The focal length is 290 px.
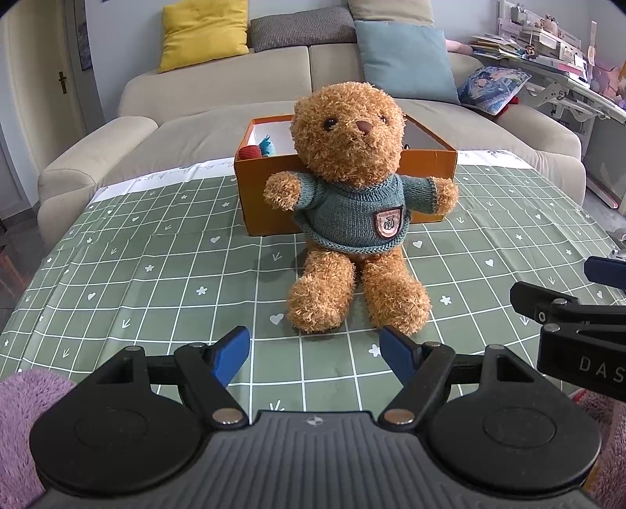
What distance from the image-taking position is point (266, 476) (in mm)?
43

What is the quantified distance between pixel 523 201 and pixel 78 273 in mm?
820

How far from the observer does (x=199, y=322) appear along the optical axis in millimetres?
298

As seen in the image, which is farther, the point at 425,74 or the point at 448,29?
the point at 448,29

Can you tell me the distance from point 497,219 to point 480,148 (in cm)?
41.5

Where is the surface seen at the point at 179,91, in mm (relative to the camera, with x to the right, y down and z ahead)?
(-619, -786, 1073)

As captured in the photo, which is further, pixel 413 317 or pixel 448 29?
pixel 448 29

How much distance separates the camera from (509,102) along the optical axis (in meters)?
0.937

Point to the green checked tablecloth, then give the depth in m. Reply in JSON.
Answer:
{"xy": [156, 274], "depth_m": 0.359}

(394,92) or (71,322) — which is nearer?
(71,322)

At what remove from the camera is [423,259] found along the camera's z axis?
35.7 cm

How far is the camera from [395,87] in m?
1.017

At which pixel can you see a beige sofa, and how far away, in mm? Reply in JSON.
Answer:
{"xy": [219, 125], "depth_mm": 862}

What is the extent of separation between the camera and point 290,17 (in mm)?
1012

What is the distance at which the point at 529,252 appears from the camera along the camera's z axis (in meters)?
0.356

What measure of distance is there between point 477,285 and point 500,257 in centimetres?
7.7

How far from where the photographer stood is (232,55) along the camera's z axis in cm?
103.8

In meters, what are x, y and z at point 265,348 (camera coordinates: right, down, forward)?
(-0.047, 0.084, 0.274)

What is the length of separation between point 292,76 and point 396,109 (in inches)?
43.04

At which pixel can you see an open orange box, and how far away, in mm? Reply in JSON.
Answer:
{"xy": [258, 212], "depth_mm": 377}

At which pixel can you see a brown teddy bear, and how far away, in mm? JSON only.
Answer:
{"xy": [348, 204], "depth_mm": 282}
